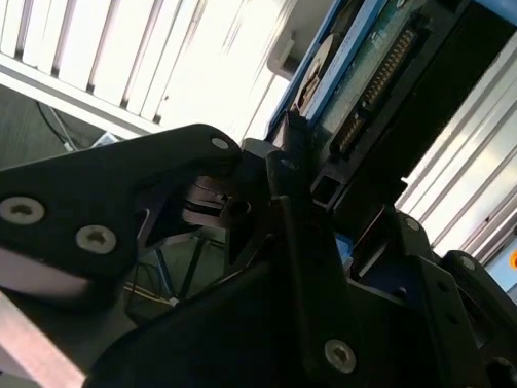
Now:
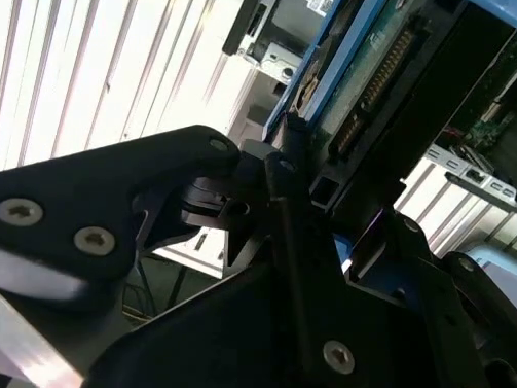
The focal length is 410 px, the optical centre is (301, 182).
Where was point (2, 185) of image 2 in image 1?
on the gripper
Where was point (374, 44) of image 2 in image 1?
moved
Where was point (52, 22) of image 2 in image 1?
out of view
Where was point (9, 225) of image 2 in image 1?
on the gripper
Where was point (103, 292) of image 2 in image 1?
on the gripper
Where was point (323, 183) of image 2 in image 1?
moved
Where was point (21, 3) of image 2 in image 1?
out of view
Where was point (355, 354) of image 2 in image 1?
on the gripper
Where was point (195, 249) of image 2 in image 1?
hidden
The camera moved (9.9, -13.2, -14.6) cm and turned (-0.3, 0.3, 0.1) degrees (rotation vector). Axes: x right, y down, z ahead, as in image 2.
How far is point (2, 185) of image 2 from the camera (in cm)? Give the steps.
Match in image 1: it moves with the camera, so can't triangulate
Estimated depth ≈ 6.9 cm
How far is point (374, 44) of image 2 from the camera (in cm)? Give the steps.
Match in image 1: it moved, so can't triangulate
Estimated depth ≈ 13.8 cm
